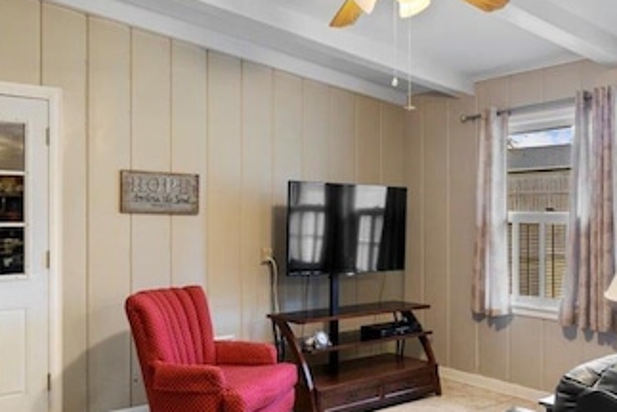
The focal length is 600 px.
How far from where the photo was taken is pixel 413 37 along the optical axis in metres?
4.23

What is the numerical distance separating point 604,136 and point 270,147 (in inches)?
93.1

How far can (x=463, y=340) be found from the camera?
507cm

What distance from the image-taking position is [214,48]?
4268 millimetres

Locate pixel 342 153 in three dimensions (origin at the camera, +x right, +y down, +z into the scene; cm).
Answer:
(29, -44, 513)

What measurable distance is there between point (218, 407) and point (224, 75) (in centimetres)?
241

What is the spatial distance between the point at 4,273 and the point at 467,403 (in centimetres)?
332

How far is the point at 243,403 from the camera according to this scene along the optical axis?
300 centimetres

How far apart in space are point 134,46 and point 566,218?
3.33 meters

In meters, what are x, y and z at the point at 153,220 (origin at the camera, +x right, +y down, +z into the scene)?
(-1.04, 0.10, 4.00)

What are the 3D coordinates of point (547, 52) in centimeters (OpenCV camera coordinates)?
(174, -111, 444)

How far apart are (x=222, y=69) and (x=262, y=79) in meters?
0.37

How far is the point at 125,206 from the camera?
3874 millimetres

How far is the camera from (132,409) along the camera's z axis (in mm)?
3894

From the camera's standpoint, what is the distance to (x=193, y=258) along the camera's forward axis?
4174 mm

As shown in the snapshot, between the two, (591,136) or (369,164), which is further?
(369,164)

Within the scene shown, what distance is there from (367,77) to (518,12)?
1.94m

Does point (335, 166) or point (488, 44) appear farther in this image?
point (335, 166)

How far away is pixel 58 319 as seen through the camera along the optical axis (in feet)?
11.8

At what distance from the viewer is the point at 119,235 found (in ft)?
12.7
